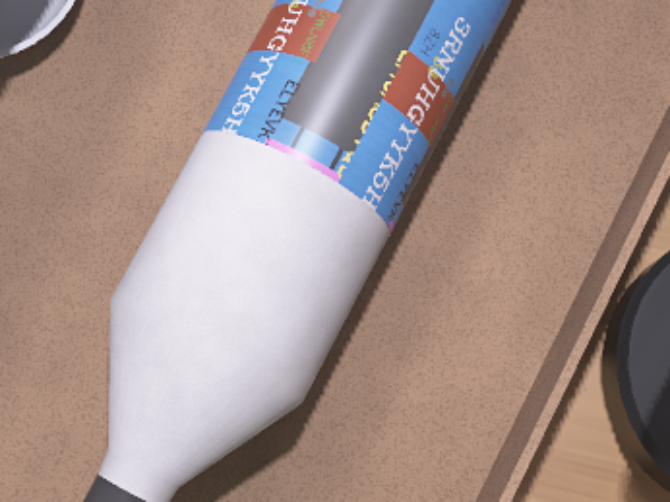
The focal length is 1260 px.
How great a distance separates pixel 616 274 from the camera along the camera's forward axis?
0.488 metres

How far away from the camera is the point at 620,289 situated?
22.19 inches

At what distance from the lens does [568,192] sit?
0.569m

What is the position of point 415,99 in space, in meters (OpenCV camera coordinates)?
(0.031, -0.059, 0.497)

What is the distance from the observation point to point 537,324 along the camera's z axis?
55.7 cm

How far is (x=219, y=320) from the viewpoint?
0.466 m

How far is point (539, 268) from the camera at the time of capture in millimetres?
562

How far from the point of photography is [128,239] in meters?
0.561

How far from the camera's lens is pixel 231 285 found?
0.469 metres

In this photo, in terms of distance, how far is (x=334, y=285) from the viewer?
0.487 meters
